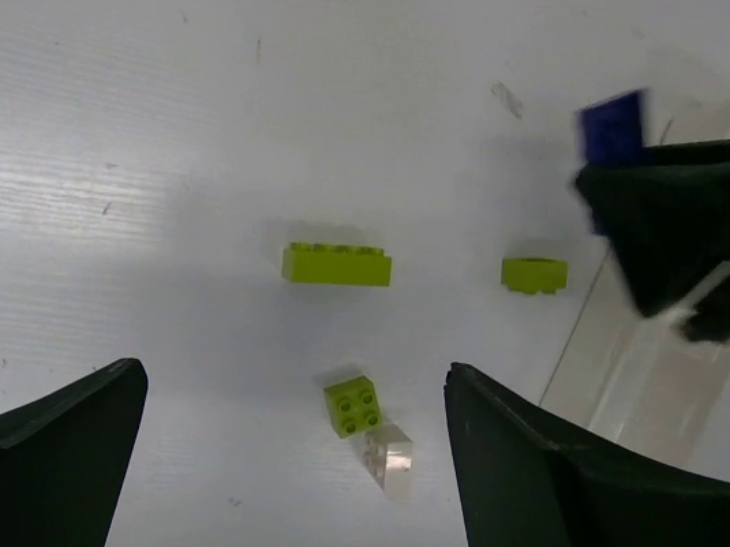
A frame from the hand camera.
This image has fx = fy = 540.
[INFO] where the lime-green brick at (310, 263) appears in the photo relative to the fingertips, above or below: above
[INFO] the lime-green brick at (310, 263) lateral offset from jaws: right: 0.2 in
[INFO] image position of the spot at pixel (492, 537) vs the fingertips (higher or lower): lower
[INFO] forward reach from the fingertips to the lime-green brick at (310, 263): 5.8 in
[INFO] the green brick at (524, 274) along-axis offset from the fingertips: 6.8 in
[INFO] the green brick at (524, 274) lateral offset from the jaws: right: 6.0 in
